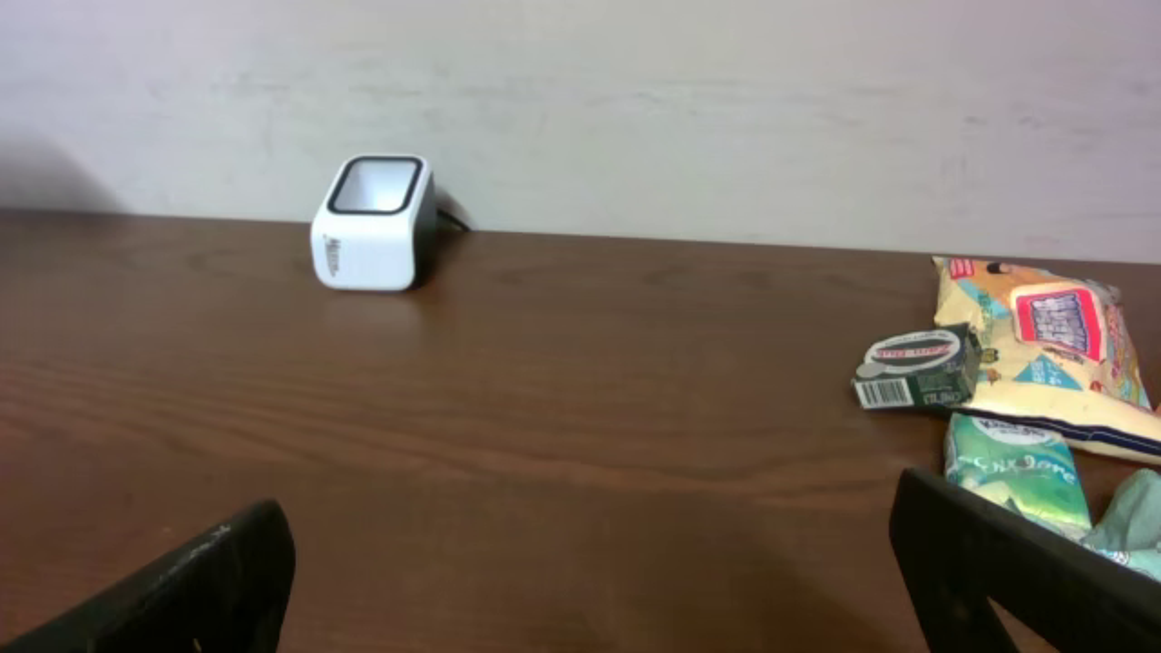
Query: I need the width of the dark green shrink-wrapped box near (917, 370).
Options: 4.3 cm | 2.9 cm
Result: 4.3 cm
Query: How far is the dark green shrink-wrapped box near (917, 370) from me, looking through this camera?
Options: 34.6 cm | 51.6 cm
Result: 34.6 cm
